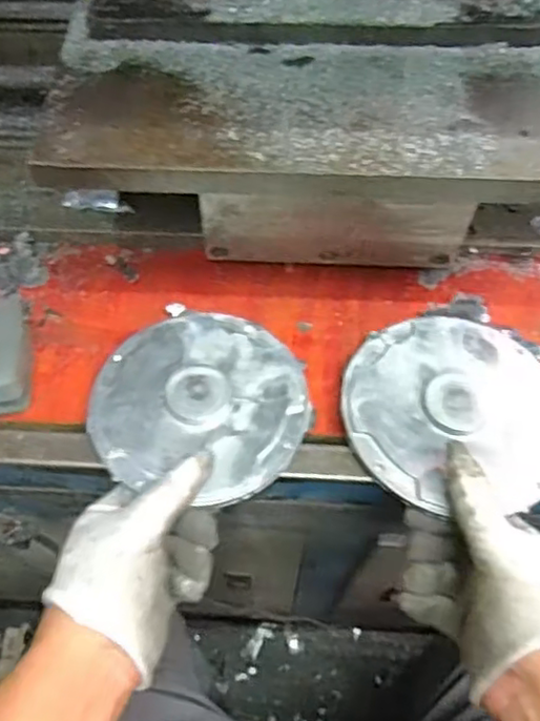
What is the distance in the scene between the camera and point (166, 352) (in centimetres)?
46.3

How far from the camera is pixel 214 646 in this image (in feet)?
3.704

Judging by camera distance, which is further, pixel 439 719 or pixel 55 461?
pixel 439 719

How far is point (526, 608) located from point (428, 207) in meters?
0.241

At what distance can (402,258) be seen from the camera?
19.33 inches

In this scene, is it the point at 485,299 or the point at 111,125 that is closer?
the point at 111,125

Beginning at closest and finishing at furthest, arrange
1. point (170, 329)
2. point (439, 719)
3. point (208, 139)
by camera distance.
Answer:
1. point (208, 139)
2. point (170, 329)
3. point (439, 719)

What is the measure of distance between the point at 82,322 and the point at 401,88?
0.275 metres

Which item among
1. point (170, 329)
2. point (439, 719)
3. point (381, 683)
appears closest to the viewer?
point (170, 329)

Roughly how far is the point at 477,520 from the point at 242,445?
142 millimetres

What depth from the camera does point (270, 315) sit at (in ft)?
1.615

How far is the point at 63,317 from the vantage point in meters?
0.496

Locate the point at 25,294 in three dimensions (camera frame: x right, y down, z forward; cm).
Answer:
(-18.5, -5.0, 50.3)

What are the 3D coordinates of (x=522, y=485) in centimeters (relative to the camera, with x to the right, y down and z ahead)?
(15.1, 7.4, 42.0)

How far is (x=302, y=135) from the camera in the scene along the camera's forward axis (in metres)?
0.360

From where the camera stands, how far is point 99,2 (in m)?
0.391

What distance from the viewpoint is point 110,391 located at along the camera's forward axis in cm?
44.3

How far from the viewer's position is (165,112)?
1.213 feet

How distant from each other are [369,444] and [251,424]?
2.93 inches

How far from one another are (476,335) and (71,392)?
282 millimetres

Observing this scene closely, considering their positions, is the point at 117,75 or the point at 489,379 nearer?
the point at 117,75

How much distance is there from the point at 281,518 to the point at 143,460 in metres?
0.136

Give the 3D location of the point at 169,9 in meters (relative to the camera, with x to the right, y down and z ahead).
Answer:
(-0.060, -0.211, 0.389)
